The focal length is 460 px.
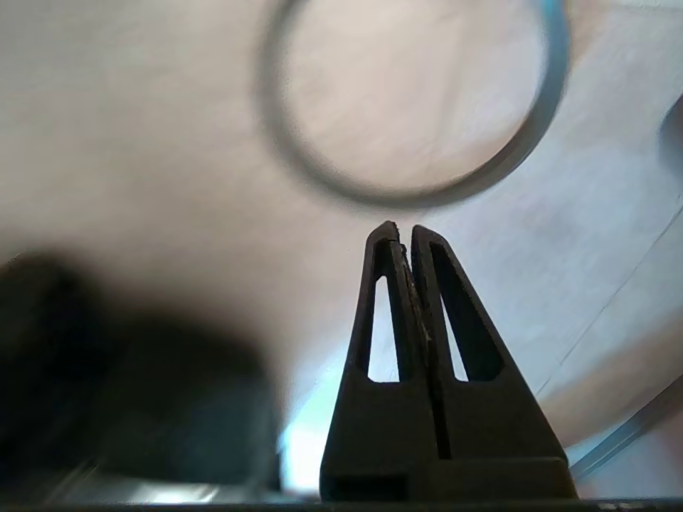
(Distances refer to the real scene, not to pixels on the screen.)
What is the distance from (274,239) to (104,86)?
8.55 inches

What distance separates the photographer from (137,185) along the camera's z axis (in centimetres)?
45.1

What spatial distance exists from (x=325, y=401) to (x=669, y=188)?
58.8cm

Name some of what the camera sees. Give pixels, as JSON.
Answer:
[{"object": "hoop", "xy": [485, 180]}]

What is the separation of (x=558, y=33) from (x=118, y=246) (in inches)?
18.71

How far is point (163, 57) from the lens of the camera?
0.369 metres

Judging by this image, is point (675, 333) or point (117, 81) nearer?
point (117, 81)

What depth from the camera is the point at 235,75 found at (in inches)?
15.04

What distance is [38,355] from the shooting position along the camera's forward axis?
1.548ft

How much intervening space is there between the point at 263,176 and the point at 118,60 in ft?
0.499

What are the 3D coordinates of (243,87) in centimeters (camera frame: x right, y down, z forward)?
(-8.2, -14.1, 39.0)

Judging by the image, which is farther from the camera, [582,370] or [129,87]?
[582,370]

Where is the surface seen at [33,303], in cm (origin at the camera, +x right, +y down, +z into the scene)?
(-30.8, 4.8, 47.6)

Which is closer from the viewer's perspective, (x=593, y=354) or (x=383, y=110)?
(x=383, y=110)

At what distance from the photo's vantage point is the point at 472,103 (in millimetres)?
403

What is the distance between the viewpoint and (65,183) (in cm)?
44.5

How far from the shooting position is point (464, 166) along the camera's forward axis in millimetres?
453

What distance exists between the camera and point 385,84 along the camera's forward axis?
1.281 feet
